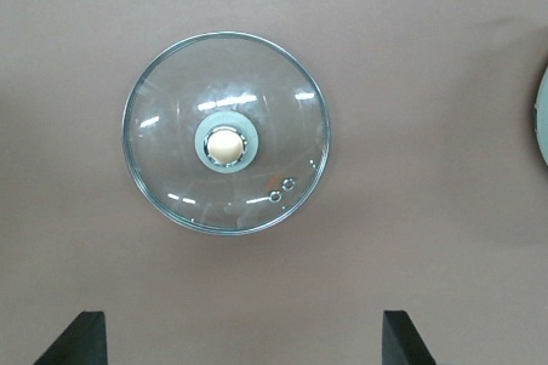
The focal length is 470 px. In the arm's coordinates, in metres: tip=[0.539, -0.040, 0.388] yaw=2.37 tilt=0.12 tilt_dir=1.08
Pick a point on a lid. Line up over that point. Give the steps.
Lid: at (227, 133)
Spot straight below the gripper: (254, 133)
Error right in the image ≈ -0.028 m
Error up in the image ≈ 0.005 m
Image right, in the arm's axes = (cos(yaw), sin(yaw)) = (cos(2.37), sin(2.37)) = (-0.717, 0.697)
Image up, in the arm's axes = (-sin(yaw), cos(yaw)) = (-0.697, -0.717)
Move = error right · image right + error up · image up = -0.028 · (-0.717, 0.697) + 0.005 · (-0.697, -0.717) = (0.017, -0.023) m
Goal = tip + move = (0.539, -0.040) + (0.017, -0.023) = (0.556, -0.063) m
Distance to move = √(0.017² + (-0.023)²) = 0.029 m
Lined up before moving (within 0.02 m)? 0.029 ≥ 0.02, so no
